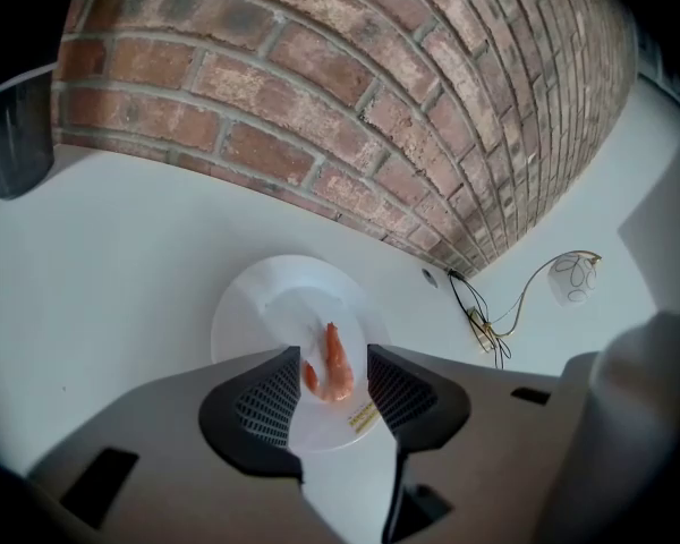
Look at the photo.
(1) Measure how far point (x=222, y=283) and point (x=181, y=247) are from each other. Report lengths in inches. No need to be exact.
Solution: 2
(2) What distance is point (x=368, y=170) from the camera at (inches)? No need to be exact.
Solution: 8
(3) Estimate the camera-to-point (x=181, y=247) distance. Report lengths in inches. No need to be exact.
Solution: 4
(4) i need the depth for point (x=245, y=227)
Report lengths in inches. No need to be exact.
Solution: 6
